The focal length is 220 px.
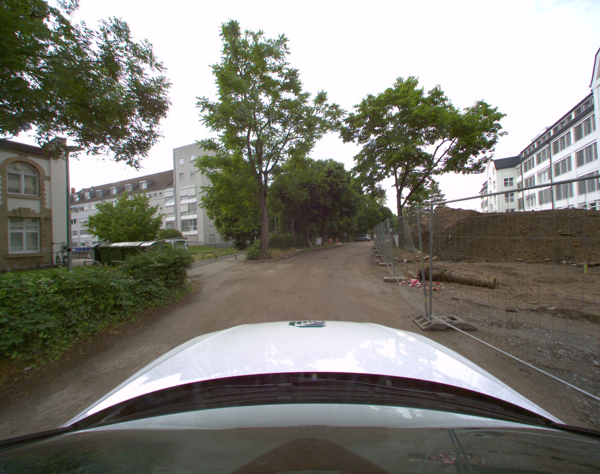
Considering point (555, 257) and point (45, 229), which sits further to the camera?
point (45, 229)

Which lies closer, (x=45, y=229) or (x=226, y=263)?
(x=226, y=263)

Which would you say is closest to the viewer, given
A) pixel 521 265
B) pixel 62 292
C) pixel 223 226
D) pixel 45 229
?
pixel 62 292

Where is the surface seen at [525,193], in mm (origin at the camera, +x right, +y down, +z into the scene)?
(51573, -9722, 52356)

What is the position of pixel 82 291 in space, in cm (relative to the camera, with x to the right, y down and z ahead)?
(-350, 87, 355)

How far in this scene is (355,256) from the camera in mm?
14841

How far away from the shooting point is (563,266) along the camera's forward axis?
7.89 m

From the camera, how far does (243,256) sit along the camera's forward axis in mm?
17663

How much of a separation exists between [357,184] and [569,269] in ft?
32.0

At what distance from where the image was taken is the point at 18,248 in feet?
46.7

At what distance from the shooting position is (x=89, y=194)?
191 ft

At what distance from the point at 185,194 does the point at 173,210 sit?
4674 millimetres

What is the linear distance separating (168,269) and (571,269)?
1250 centimetres

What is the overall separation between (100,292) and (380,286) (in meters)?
6.27

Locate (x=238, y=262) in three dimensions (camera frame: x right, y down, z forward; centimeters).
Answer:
(-413, 164, 1410)

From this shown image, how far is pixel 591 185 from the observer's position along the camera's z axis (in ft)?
104

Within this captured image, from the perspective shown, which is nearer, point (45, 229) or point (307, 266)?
point (307, 266)

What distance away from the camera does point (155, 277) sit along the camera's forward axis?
516 cm

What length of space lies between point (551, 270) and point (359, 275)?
610 centimetres

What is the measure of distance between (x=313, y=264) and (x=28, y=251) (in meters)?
18.3

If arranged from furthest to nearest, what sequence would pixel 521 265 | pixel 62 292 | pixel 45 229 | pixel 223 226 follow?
1. pixel 223 226
2. pixel 45 229
3. pixel 521 265
4. pixel 62 292

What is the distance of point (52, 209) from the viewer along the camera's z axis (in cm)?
1506

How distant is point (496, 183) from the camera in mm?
61021
